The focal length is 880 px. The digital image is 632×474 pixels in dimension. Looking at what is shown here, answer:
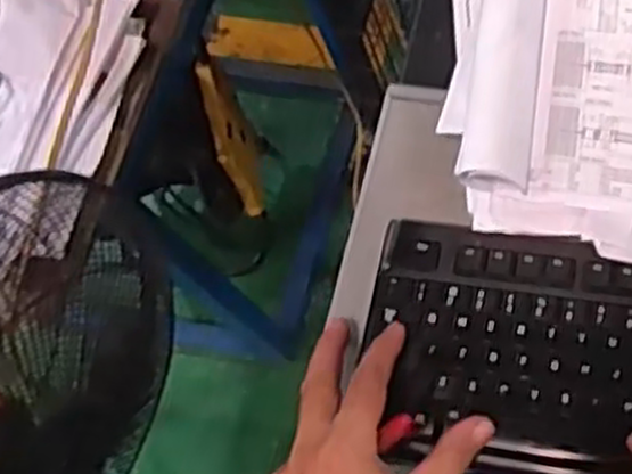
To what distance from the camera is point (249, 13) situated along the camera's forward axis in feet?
6.864

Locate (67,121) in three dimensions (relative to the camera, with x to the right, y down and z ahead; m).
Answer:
(-0.243, -0.125, 1.051)

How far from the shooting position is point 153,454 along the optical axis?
184.6 centimetres

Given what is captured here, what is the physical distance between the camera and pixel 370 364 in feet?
1.740

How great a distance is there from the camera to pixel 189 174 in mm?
1675

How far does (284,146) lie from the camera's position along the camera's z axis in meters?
2.076

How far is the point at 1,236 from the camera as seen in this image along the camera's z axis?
1013 millimetres

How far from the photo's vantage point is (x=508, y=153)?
1.877 ft

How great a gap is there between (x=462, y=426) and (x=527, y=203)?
15.1 centimetres

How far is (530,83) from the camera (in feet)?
1.952

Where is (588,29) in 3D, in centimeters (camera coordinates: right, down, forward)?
(19.7, -15.1, 61.0)

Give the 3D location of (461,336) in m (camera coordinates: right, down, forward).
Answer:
(0.095, 0.063, 0.559)

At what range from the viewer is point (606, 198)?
55.2 cm
